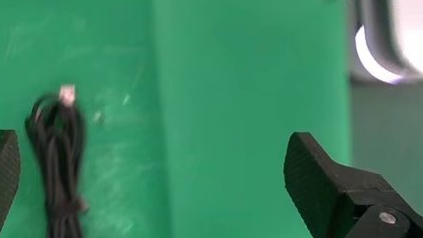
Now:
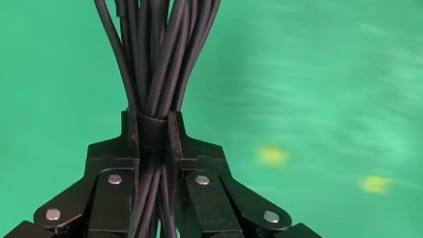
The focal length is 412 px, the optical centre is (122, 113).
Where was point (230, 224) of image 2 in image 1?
on the gripper
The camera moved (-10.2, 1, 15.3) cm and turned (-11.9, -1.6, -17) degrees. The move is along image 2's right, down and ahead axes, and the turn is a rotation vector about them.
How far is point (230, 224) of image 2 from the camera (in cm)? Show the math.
Match in image 1: it moves with the camera, so can't triangulate
Depth ≈ 9.8 cm
